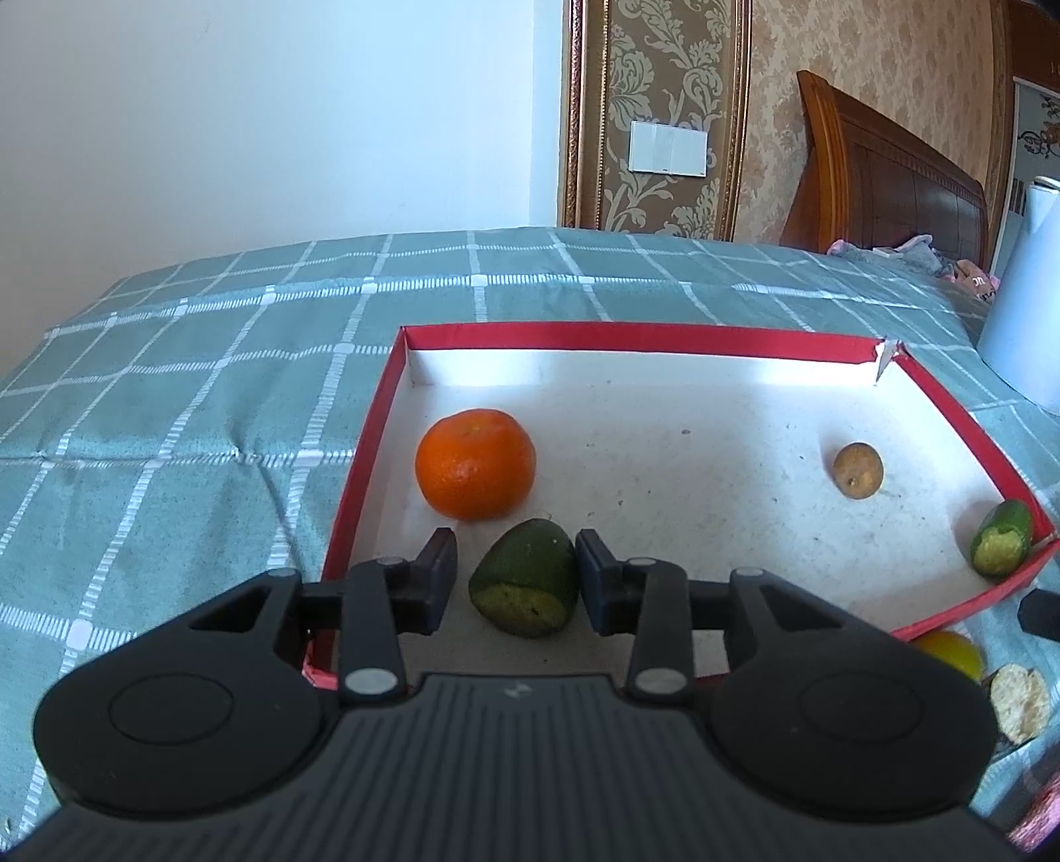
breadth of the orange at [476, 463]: 4.4 centimetres.
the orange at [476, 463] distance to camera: 16.7 centimetres.
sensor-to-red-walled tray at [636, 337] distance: 25.8 centimetres.
